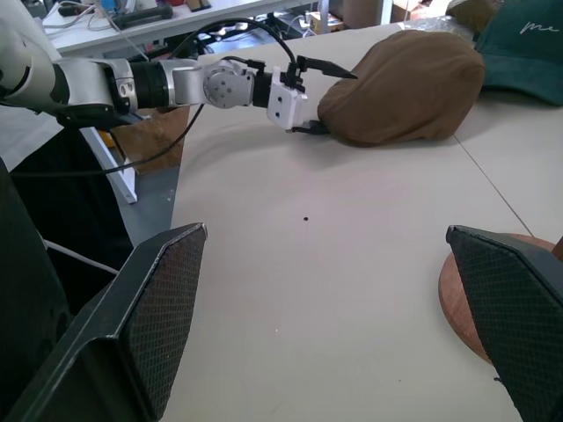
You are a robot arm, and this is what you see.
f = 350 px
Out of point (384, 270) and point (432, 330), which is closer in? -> point (432, 330)
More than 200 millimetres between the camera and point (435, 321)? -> yes
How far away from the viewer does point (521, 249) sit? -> 74 millimetres
